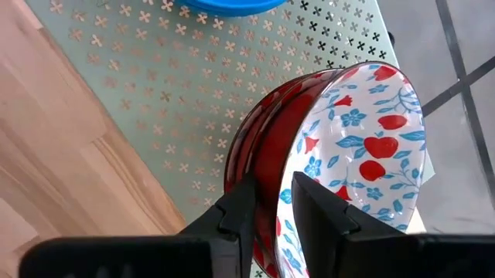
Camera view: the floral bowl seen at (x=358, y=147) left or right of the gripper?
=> right
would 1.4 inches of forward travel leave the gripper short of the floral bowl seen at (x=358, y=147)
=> yes
